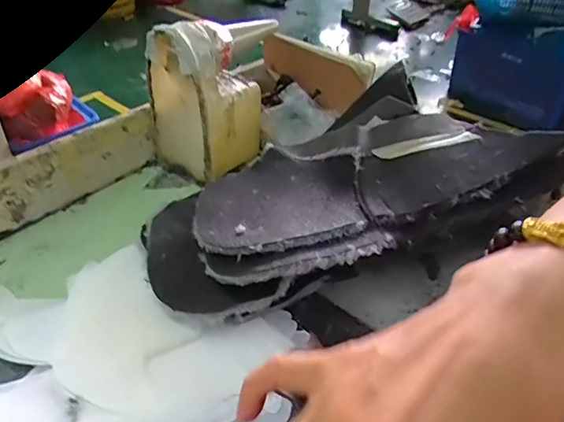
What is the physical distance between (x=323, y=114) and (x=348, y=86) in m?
0.051

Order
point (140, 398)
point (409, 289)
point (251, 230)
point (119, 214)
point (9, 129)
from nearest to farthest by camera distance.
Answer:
1. point (140, 398)
2. point (251, 230)
3. point (409, 289)
4. point (119, 214)
5. point (9, 129)

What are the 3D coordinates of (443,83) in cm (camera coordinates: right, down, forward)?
(79.3, -62.7, 235.6)

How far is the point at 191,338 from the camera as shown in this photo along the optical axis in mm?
431

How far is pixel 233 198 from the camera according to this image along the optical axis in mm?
500

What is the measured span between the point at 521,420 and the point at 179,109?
562mm

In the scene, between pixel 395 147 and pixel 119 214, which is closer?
pixel 395 147

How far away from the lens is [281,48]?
27.87 inches

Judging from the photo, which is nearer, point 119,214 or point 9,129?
point 119,214

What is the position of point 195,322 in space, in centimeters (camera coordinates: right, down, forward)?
(-7.8, 10.1, 43.7)

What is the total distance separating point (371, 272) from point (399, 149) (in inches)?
5.57

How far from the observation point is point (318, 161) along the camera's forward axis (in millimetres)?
539

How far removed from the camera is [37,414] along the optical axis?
375mm

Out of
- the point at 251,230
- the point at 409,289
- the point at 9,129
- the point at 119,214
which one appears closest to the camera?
the point at 251,230

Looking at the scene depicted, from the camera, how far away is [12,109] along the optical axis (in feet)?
5.240

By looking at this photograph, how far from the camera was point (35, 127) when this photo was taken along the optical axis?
5.460ft

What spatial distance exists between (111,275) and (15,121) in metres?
1.410

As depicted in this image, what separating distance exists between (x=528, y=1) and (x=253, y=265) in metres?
1.619

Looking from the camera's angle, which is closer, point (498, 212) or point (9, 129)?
point (498, 212)

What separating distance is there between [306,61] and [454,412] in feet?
1.988

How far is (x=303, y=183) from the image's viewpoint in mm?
515

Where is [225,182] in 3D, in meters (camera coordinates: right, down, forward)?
(-0.062, -0.032, 0.530)

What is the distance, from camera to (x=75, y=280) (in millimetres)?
499
